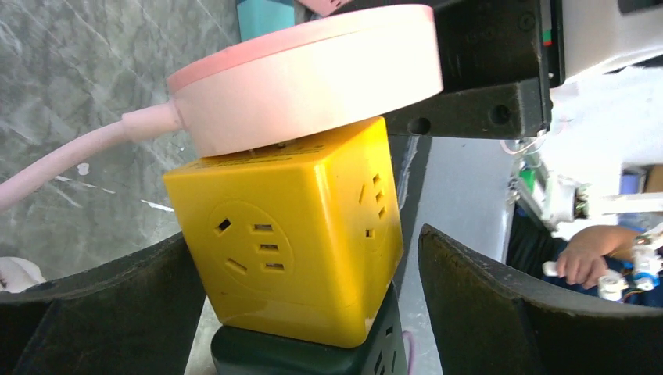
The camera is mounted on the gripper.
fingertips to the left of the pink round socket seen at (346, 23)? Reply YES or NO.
YES
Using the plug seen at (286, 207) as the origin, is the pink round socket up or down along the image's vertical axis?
up
